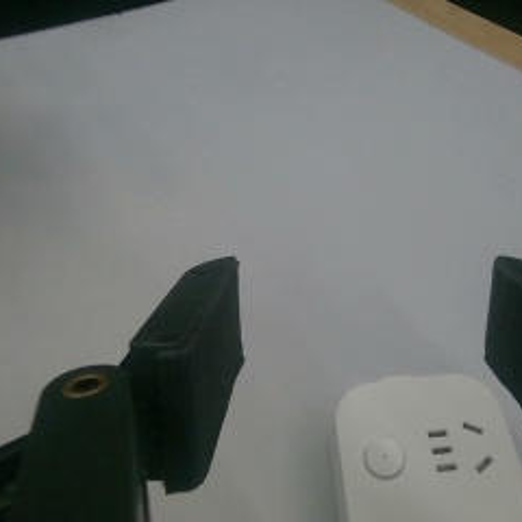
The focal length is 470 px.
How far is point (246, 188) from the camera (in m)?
0.32
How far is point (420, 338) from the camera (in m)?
0.24
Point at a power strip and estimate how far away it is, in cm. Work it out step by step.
Pixel: (425, 460)
Endpoints: (333, 448), (514, 448)
Size in the image = 514 - 333 = 181 px
Real size ≈ 6.8 cm
Depth = focal length × real size / size in the image = 470 × 6.8 / 181 = 17.7 cm
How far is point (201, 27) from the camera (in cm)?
47.3
